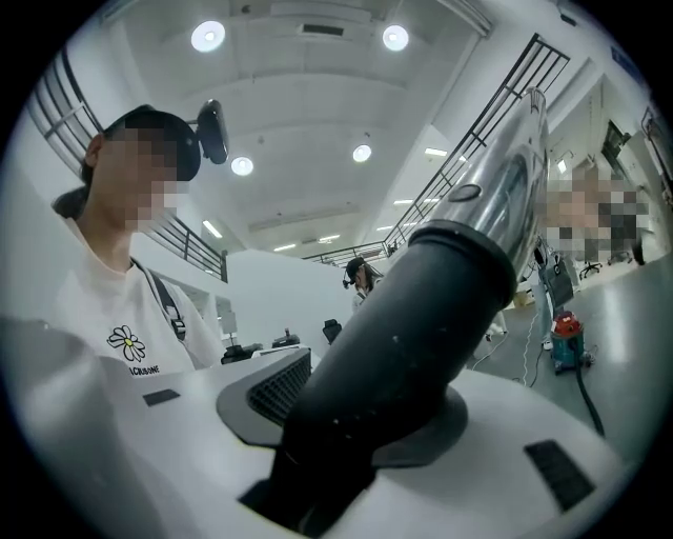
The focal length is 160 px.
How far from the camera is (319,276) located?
14.878 feet

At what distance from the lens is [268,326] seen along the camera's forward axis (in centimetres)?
377.0

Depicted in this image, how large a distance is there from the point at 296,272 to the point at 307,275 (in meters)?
0.342

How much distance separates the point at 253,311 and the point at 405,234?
5.990 metres

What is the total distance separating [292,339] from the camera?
3267 millimetres

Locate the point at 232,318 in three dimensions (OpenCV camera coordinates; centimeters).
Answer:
(-213.8, 90.6, 273.5)

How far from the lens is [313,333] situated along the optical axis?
3910mm

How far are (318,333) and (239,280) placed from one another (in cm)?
266.4

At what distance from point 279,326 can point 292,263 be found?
179.4 centimetres

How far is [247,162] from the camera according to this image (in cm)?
310.7

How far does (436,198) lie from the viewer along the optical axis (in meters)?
4.123

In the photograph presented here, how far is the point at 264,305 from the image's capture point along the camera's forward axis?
12.910 ft

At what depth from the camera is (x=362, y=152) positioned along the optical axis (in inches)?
148.66

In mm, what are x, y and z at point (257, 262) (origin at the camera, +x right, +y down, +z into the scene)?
(-2454, -292, 4333)
